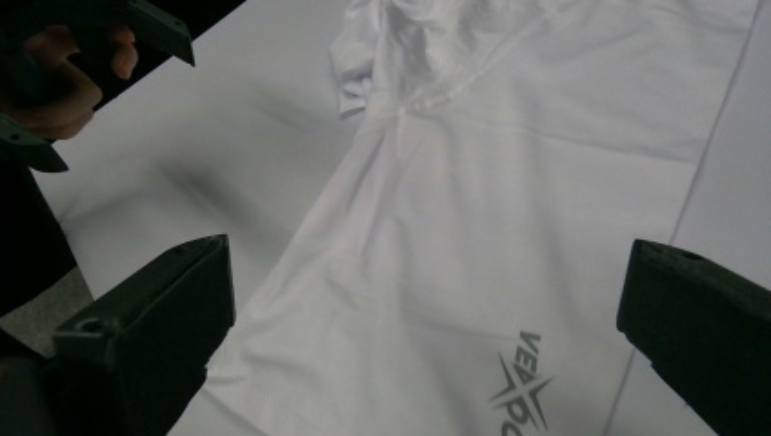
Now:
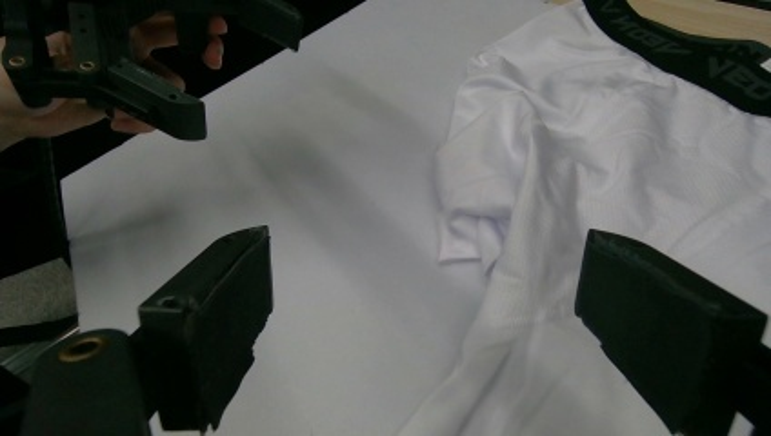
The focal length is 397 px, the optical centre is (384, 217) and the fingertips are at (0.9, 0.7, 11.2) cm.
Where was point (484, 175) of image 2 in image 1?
[359, 47]
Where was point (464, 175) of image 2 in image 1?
[347, 51]
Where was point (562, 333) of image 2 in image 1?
[419, 120]
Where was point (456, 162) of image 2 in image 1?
[342, 46]
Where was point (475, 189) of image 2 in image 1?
[354, 57]
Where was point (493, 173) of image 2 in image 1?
[364, 43]
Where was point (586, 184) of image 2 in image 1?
[431, 38]
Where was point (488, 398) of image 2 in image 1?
[373, 165]
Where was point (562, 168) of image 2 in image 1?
[411, 29]
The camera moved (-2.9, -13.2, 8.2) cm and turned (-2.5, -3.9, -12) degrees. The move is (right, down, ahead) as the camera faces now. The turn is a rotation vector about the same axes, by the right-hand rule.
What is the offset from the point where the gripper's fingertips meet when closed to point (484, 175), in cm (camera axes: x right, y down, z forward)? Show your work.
In image 1: (359, 47)
Lens distortion: small
Corrected for the turn = (359, 47) rotated by (2.5, 3.9, 12) degrees = (424, 27)
Disparity in y = 27 - 175 = -148 px
Pixels from centre = 27 - 217 = -190 px
Depth = (focal length * move down - pixels from centre * move ahead) / disparity = (397 * (-13.2) - (-190) * 8.2) / (-148) = (-5240.4 - (-1558)) / (-148) = -3682.4 / (-148) = 24.9 cm
Right of the camera = (x - centre x) * depth / focal length = (484 - 384) * 24.9 / 397 = 6.3 cm
Down from the camera = (y - centre y) * depth / focal length = (175 - 217) * 24.9 / 397 = -2.6 cm
From the fingertips = (right, down, depth) - fingertips = (6.3, -2.6, 24.9) - (0.9, 0.7, 11.2) = (5.4, -3.3, 13.7) cm
Between the fingers? no
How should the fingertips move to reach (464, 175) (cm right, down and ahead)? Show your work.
In image 1: (347, 51)
Lens distortion: small
Corrected for the turn = (347, 51) rotated by (2.5, 3.9, 12) degrees = (411, 29)
Disparity in y = 29 - 175 = -146 px
Pixels from centre = 29 - 217 = -188 px
Depth = (focal length * move down - pixels from centre * move ahead) / disparity = (397 * (-13.2) - (-188) * 8.2) / (-146) = (-5240.4 - (-1541.6)) / (-146) = -3698.8 / (-146) = 25.3 cm
Right of the camera = (x - centre x) * depth / focal length = (464 - 384) * 25.3 / 397 = 5.1 cm
Down from the camera = (y - centre y) * depth / focal length = (175 - 217) * 25.3 / 397 = -2.7 cm
From the fingertips = (right, down, depth) - fingertips = (5.1, -2.7, 25.3) - (0.9, 0.7, 11.2) = (4.2, -3.4, 14.1) cm
Between the fingers? no
